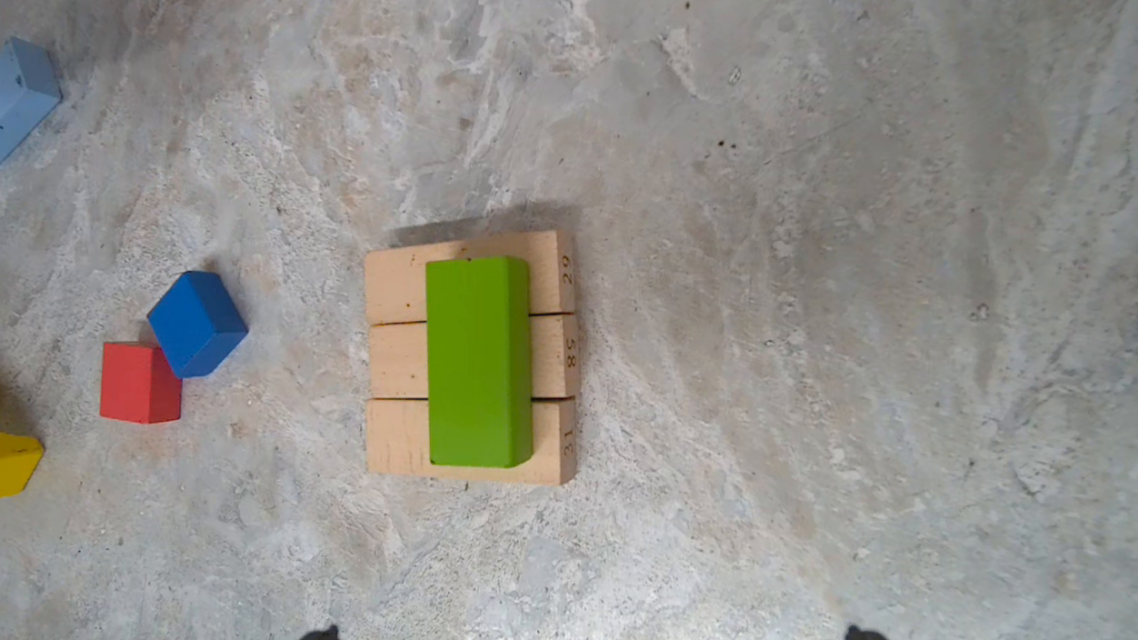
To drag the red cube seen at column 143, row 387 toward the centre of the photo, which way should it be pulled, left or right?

right

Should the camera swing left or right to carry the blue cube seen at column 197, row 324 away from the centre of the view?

right

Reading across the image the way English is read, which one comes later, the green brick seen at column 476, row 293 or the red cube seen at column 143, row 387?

the green brick

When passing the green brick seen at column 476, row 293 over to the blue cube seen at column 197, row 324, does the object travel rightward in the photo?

no

